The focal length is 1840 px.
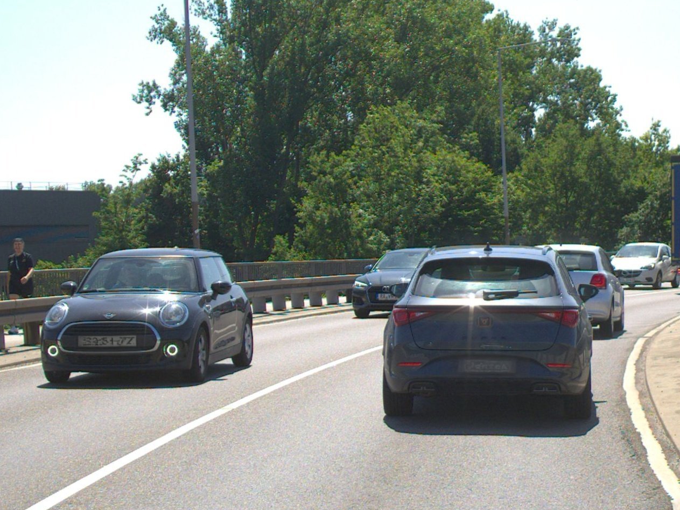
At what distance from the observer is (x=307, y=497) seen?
10862mm

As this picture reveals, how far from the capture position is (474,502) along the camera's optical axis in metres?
10.7

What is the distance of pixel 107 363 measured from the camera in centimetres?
1961

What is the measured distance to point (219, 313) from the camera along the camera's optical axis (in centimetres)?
1979

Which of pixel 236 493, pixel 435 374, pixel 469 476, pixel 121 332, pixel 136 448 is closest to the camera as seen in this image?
pixel 236 493

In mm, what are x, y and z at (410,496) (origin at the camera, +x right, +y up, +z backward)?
(416, -1414, -10858)

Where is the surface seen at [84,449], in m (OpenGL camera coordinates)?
(-1.84, -1.40, -13.36)

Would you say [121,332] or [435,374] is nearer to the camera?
[435,374]

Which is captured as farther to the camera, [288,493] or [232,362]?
[232,362]

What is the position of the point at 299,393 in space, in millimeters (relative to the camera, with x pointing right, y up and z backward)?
(-396, -1351, -18107)

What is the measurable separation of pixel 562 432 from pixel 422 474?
287 cm

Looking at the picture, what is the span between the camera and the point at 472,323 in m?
14.2

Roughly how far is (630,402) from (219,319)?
506 cm

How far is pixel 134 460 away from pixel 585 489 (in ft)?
11.1

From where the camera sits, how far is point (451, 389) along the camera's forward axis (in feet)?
46.3

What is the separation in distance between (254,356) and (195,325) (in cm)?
418

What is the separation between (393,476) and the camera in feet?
38.6

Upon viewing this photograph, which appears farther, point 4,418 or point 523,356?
point 4,418

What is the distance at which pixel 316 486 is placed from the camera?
11.4 meters

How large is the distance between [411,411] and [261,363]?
7.52 meters

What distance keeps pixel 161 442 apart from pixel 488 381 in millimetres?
2526

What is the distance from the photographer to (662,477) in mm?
11566

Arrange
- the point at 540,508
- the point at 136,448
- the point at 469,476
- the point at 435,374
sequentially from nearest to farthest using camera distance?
the point at 540,508 < the point at 469,476 < the point at 136,448 < the point at 435,374
